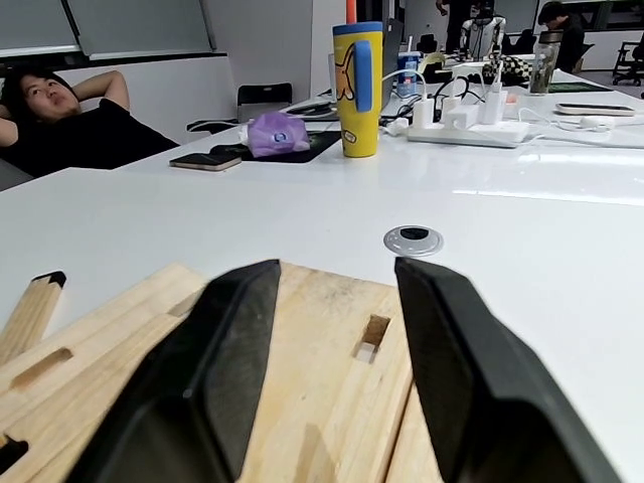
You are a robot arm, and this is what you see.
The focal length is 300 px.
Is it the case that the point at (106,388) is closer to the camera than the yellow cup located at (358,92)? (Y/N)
Y

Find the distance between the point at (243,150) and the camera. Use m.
0.678 m

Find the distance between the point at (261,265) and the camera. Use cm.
8.8 cm

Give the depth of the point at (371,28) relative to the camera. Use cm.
47.6 cm

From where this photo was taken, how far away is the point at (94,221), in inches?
16.2 in

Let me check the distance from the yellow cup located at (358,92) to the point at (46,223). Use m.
0.493 m

